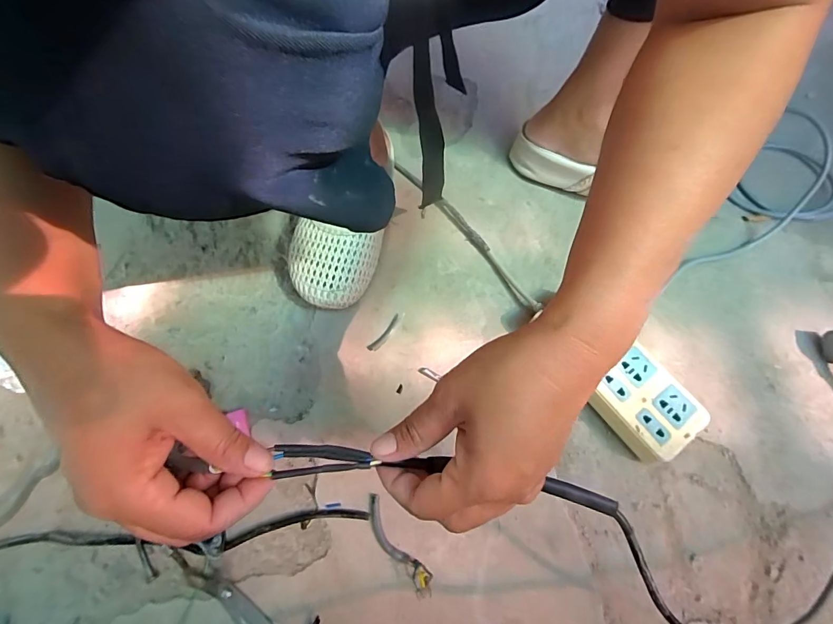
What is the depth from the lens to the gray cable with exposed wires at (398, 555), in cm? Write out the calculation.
Edges: (368, 502), (430, 594)
Actual size across the view ≈ 10.1 cm
Size in the image = sqrt((430 - 368)^2 + (594 - 502)^2) = 111 px
Focal length ≈ 410 px
Depth = focal length * actual size / size in the image = 410 * 10.1 / 111 = 37.3 cm
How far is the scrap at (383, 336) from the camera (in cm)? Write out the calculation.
Edges: (400, 315), (369, 350)
Actual size across the view ≈ 5.4 cm
Size in the image = sqrt((400 - 369)^2 + (350 - 315)^2) = 47 px
Depth = focal length * actual size / size in the image = 410 * 5.4 / 47 = 47.1 cm
